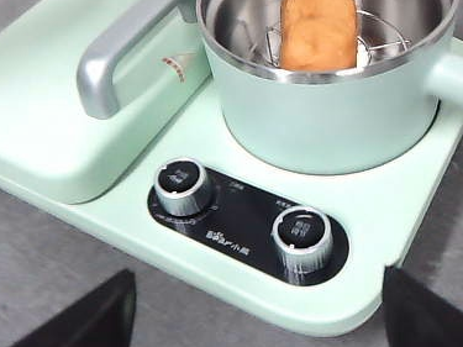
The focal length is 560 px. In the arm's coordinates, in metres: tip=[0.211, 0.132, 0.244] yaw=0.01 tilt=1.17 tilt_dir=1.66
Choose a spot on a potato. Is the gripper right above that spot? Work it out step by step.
Potato: at (319, 25)
Spot straight below the gripper: below the picture
Error right in the picture ≈ 0.023 m
Error up in the picture ≈ 0.214 m
Picture right, in the arm's axes = (cos(yaw), sin(yaw)) = (cos(0.01), sin(0.01)) = (1.000, 0.010)
Picture up, in the arm's axes = (-sin(yaw), cos(yaw)) = (-0.010, 1.000)
Move = error right × picture right + error up × picture up = 0.023 × (1.000, 0.010) + 0.214 × (-0.010, 1.000) = (0.021, 0.214) m
Goal = tip + move = (0.211, 0.132) + (0.021, 0.214) = (0.232, 0.346) m
Length of the move = √(0.021² + 0.214²) = 0.215 m
Lined up (within 0.02 m)? 0.215 ≥ 0.02, so no
